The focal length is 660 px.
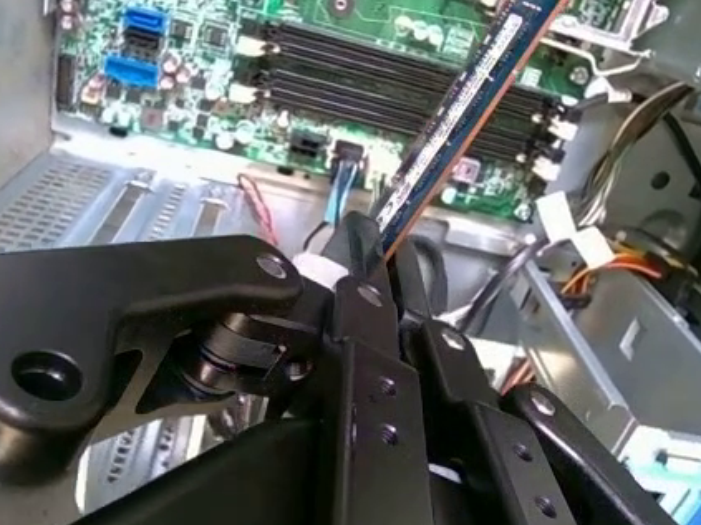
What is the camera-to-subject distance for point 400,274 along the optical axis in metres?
0.144

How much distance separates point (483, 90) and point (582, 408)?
0.562ft

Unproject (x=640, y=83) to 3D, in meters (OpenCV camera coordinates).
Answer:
(0.138, -0.085, 0.314)

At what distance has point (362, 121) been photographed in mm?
317

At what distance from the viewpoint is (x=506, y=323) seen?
0.357 meters

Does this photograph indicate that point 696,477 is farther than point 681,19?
No

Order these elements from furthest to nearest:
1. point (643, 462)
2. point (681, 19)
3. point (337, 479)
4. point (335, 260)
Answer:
point (681, 19) → point (643, 462) → point (335, 260) → point (337, 479)

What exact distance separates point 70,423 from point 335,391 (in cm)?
3.6

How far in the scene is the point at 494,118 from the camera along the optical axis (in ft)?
1.048

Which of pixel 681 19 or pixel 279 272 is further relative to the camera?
pixel 681 19

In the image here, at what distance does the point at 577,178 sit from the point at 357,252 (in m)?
0.243

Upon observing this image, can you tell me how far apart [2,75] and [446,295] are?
24.6cm

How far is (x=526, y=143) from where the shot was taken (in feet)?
1.062

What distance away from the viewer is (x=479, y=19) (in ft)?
0.993

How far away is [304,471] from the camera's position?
0.260 feet

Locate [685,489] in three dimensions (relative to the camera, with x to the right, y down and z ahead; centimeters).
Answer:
(12.0, 8.1, 23.2)

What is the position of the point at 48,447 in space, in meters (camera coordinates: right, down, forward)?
(-0.030, 0.018, 0.063)

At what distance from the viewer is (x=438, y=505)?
3.38 inches

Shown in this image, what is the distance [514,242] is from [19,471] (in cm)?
32.3

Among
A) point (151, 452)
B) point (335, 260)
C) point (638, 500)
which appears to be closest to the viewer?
point (638, 500)

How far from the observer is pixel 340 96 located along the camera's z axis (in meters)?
0.310
